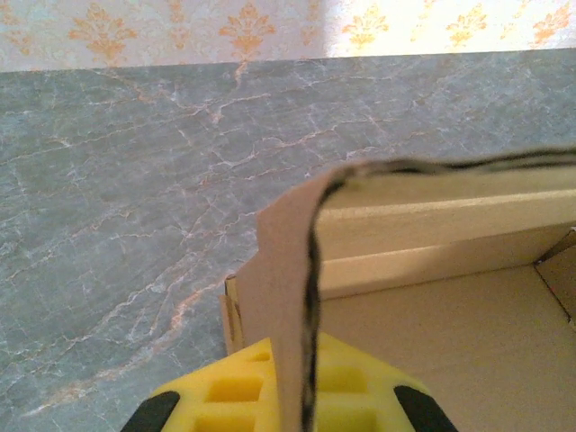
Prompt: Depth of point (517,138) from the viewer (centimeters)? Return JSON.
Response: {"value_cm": 40}

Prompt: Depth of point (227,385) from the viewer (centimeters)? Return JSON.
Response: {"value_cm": 7}

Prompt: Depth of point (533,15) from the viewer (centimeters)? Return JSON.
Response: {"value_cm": 46}

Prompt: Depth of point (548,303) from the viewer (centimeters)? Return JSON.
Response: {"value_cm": 28}

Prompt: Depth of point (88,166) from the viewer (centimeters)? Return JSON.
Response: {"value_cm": 30}

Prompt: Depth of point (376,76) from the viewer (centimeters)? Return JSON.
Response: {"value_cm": 43}

